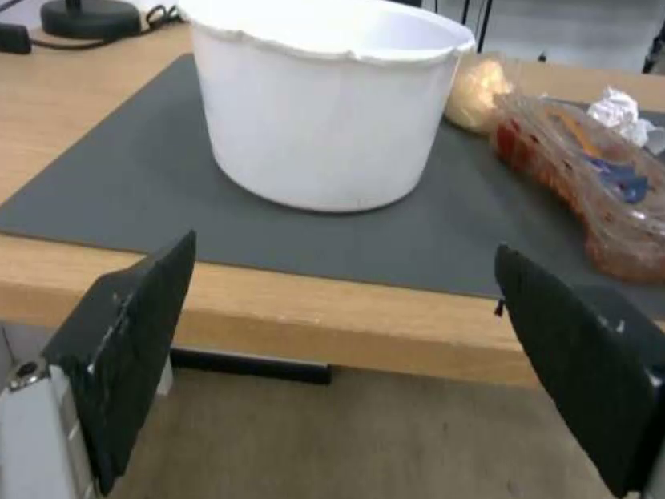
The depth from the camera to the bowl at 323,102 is 0.24 m.
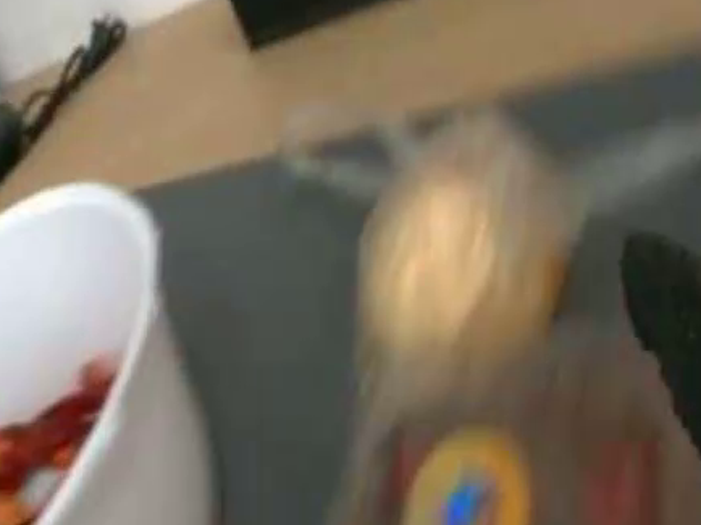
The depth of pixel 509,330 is 0.30 m.
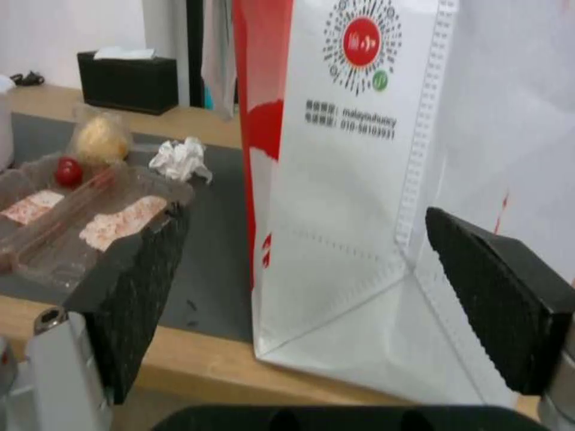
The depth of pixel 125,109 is 0.77 m.
